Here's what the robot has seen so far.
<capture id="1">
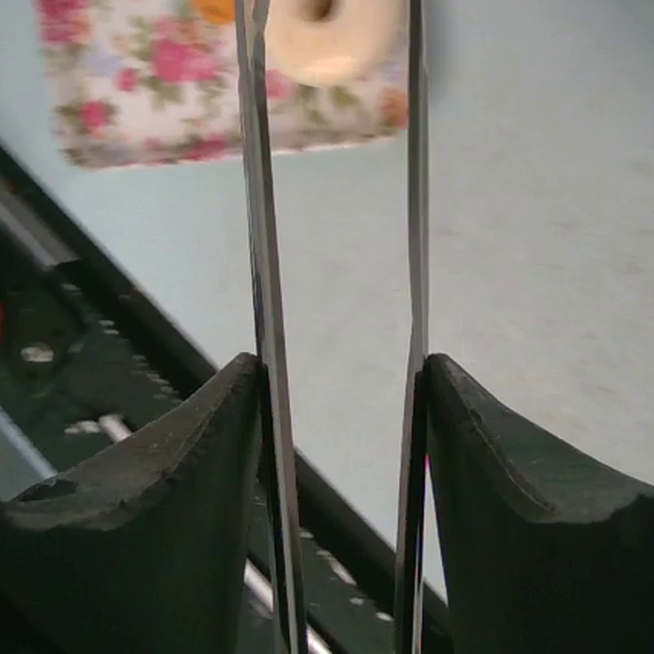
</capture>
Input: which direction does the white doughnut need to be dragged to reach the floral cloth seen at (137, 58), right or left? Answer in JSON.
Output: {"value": "left"}
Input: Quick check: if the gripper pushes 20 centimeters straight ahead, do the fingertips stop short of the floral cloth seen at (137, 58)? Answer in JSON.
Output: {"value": true}
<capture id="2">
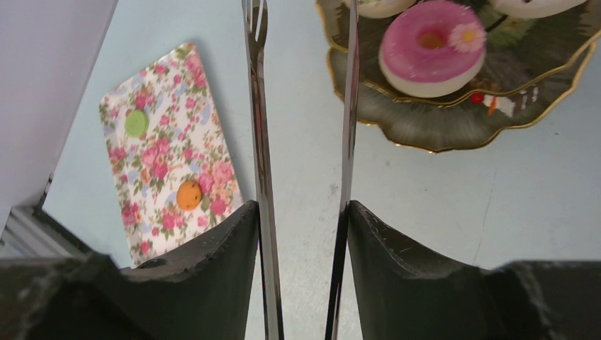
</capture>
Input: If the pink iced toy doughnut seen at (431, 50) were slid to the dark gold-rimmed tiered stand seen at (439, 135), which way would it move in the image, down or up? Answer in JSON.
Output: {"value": "down"}
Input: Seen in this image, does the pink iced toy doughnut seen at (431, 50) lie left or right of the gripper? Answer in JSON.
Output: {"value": "right"}
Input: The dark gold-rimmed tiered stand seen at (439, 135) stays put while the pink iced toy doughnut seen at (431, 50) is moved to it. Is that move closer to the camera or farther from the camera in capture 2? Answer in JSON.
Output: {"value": "farther"}
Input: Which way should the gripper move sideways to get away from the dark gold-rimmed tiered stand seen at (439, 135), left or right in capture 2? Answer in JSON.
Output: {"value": "left"}
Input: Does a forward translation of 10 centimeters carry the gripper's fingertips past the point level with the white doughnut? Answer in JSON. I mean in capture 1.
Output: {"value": false}
